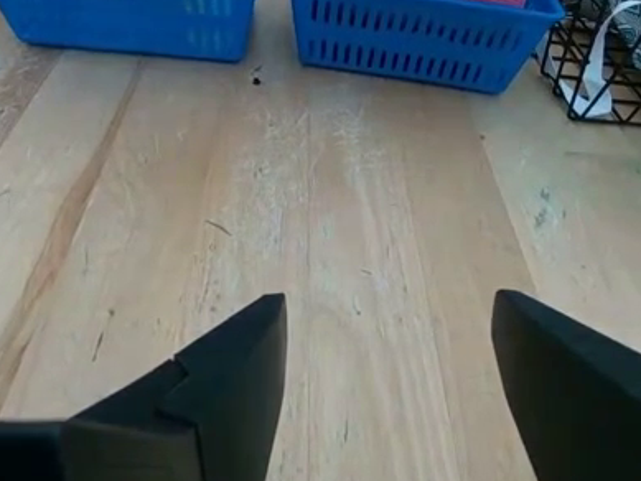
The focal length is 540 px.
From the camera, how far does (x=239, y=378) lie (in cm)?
7.3

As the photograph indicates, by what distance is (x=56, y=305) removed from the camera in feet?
0.62

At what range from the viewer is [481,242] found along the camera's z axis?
9.09 inches

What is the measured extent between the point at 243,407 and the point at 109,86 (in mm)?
252

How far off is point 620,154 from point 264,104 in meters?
0.20

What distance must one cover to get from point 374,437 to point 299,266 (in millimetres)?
72

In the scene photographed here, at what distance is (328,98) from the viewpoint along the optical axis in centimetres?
29.7

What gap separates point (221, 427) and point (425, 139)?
0.772 ft

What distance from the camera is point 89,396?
0.17 m

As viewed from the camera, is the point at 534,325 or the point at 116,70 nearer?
the point at 534,325

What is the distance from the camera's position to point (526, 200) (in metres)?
0.25

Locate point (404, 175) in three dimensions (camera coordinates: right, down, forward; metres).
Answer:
(0.041, -0.032, 0.257)

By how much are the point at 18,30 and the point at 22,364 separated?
206 mm

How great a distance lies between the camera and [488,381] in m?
0.18

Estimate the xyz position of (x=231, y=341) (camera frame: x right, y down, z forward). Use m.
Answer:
(-0.013, 0.015, 0.082)

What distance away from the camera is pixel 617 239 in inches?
9.46

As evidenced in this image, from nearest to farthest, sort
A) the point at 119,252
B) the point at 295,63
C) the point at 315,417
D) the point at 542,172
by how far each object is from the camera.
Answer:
the point at 315,417 < the point at 119,252 < the point at 542,172 < the point at 295,63

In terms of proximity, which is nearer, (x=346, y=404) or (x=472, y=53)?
(x=346, y=404)

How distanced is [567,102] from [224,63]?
20.5cm

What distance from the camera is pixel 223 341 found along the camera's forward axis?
0.269ft

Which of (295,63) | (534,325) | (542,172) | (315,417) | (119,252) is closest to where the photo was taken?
(534,325)

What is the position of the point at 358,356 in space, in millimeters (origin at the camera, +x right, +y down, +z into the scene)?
(13, 40, 187)
